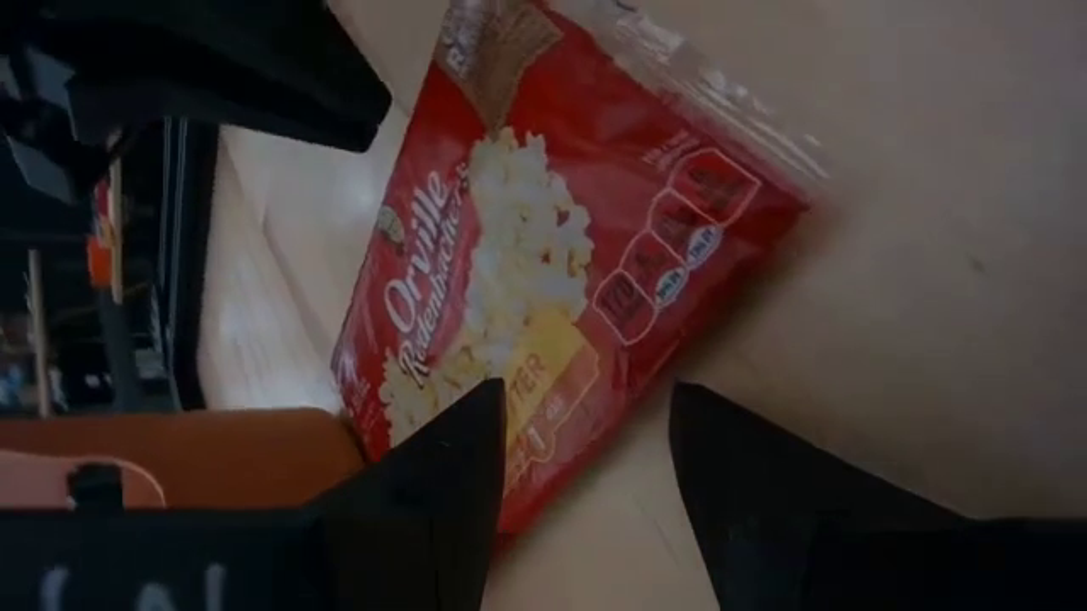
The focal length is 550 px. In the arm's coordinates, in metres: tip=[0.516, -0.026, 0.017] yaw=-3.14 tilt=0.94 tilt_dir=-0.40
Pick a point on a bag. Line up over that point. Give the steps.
Bag: pixel (544, 291)
Going straight down, the gripper lands at: (610, 404)
Error right in the picture ~ -0.016 m
Error up in the picture ~ 0.023 m
Picture right, in the arm's axes = (cos(yaw), sin(yaw)) = (cos(-3.14), sin(-3.14)) = (-1.000, -0.002)
Picture up, in the arm's axes = (-sin(yaw), cos(yaw)) = (0.002, -1.000)
Move = error right * picture right + error up * picture up = -0.016 * (-1.000, -0.002) + 0.023 * (0.002, -1.000) = (0.016, -0.023) m
Target = tip + move = (0.516, -0.026) + (0.016, -0.023) = (0.532, -0.049) m
Distance to move = sqrt(0.016**2 + (-0.023)**2) = 0.028 m
Lined up to begin with (within 0.02 m)? 0.028 >= 0.02, so no
